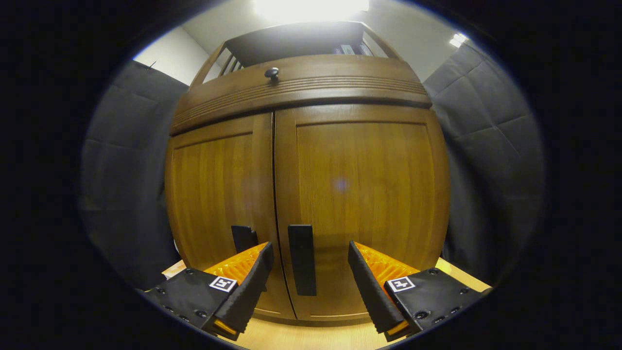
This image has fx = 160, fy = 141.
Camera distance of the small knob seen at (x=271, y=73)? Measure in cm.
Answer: 19.3 cm.
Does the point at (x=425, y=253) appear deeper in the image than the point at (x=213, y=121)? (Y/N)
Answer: N.
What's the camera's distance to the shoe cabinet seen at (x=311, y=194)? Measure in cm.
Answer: 19.4 cm.
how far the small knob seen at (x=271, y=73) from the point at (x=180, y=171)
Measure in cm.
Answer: 25.7 cm.
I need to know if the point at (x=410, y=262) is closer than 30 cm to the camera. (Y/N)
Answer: Y.
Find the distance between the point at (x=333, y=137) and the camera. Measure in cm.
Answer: 19.4 cm.
